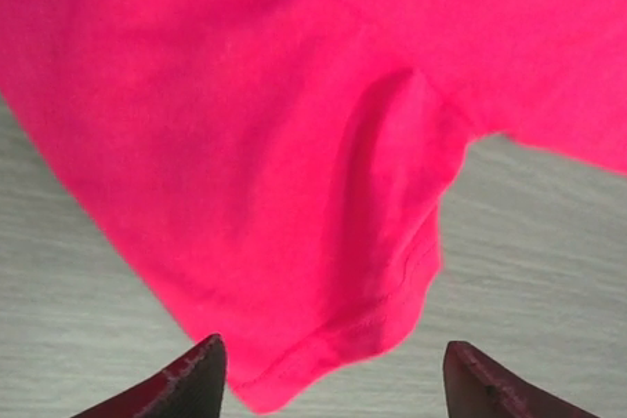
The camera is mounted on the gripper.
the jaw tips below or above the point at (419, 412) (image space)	above
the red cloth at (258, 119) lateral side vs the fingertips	left
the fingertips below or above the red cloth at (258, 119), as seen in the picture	below
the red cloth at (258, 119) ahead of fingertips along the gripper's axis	10 centimetres
